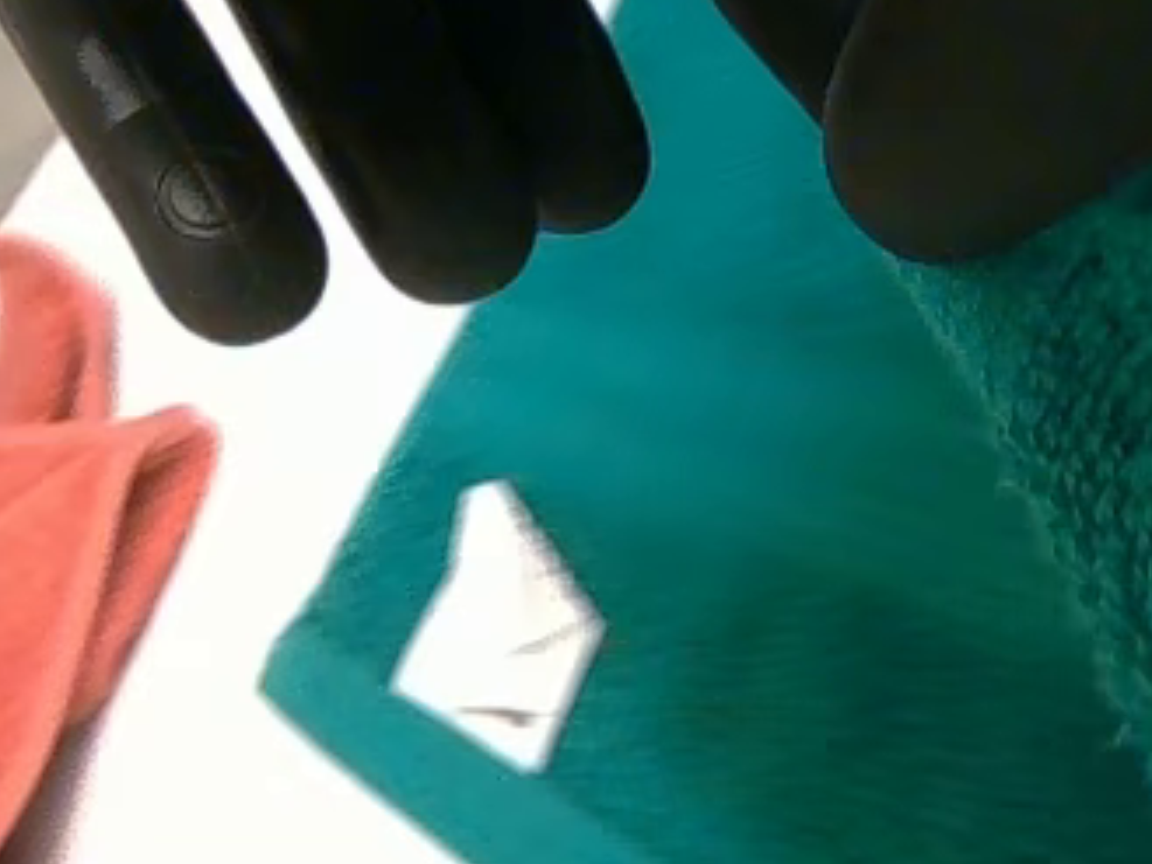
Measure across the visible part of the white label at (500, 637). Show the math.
Physical span ≈ 3.9 cm
Opposite edges: (460, 728), (545, 536)
Span in the image = √((545 - 460)² + (728 - 536)²) = 210 px
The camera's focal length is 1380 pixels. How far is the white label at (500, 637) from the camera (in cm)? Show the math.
Depth = focal length · physical span / span in the image = 1380 · 3.9 / 210 = 25.6 cm
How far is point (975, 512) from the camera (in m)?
0.21
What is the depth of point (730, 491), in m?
0.24
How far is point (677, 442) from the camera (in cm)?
25.4
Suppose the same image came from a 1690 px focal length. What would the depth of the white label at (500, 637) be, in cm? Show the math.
Depth = focal length · physical span / span in the image = 1690 · 3.9 / 210 = 31.4 cm
